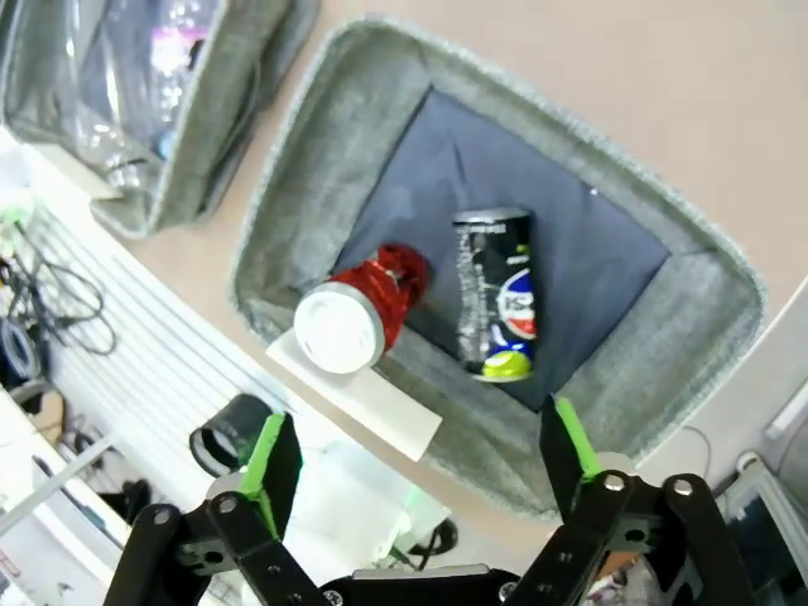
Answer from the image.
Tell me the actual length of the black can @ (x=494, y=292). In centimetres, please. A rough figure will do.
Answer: Approx. 11 cm.
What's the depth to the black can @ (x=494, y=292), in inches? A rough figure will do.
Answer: Approx. 11 in.
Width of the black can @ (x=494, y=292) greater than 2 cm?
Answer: Yes.
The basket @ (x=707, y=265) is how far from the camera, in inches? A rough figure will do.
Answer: Approx. 10 in.
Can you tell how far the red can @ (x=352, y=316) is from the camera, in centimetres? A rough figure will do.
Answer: Approx. 23 cm.
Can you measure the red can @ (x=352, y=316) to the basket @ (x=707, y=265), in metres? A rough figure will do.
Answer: Approx. 0.23 m.
